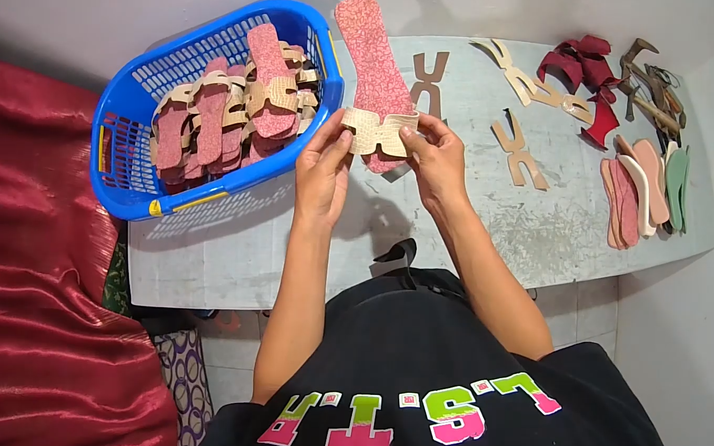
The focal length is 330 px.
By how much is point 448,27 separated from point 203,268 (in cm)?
88.6

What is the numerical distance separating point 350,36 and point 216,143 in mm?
339

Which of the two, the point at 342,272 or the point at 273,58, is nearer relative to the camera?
the point at 273,58

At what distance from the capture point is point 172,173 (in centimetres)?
65.5

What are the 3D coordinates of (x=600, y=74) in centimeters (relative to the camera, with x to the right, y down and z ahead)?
(68.3, -41.8, 64.7)

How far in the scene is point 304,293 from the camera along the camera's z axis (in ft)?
1.312

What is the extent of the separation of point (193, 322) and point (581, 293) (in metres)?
1.870

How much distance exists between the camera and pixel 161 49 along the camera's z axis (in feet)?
1.907

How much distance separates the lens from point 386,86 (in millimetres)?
404

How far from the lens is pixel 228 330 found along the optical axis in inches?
58.43

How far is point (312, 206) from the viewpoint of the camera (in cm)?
39.4

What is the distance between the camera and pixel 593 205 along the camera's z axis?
68.9 centimetres

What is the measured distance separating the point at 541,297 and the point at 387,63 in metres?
1.411

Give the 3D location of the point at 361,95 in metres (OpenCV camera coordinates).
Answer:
(0.006, -0.170, 0.408)

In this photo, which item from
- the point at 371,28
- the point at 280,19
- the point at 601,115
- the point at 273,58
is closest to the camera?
the point at 371,28

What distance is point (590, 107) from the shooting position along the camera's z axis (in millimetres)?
712

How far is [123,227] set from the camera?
2.531ft

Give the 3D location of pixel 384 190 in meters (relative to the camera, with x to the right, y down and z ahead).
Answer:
(0.063, -0.074, 0.732)

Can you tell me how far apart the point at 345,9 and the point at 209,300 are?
2.246 ft

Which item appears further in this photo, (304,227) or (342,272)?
(342,272)

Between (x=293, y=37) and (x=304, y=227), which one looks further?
(x=293, y=37)

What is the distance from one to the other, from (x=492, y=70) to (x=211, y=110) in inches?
27.67

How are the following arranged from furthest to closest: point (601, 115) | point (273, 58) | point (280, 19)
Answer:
point (601, 115) > point (280, 19) > point (273, 58)
